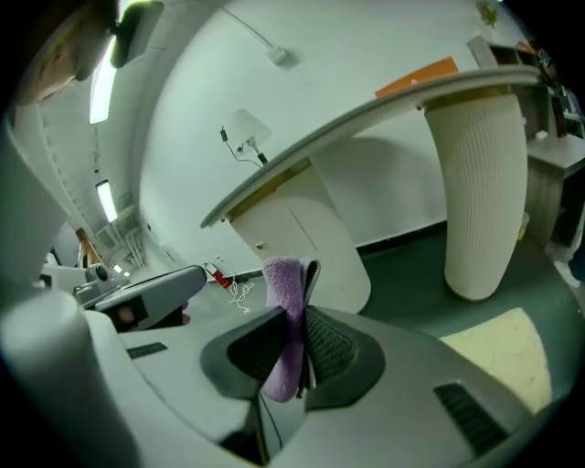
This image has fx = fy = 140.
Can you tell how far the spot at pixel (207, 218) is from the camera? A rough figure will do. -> about 34 cm
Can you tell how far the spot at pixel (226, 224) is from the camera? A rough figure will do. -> about 123 cm
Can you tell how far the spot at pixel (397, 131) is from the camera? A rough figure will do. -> about 46 cm
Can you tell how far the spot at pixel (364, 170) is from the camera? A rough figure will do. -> about 63 cm
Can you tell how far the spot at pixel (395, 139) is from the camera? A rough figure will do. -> about 49 cm
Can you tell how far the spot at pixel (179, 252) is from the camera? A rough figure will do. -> about 206 cm
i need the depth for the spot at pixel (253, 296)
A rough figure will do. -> about 130 cm
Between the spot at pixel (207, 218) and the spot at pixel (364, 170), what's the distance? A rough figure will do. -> about 73 cm
